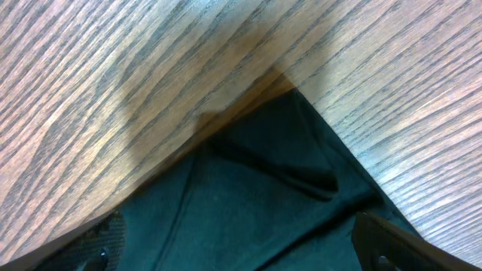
1. What is the remaining forward travel for the fingers to reach the fabric at pixel 250,208?
a: 3.3 centimetres
b: 7.5 centimetres
c: 2.2 centimetres
d: 5.0 centimetres
d: 5.0 centimetres
2. Q: lateral offset of the fabric at pixel 250,208 from the end effector's fingertips.
Right 0.7 centimetres
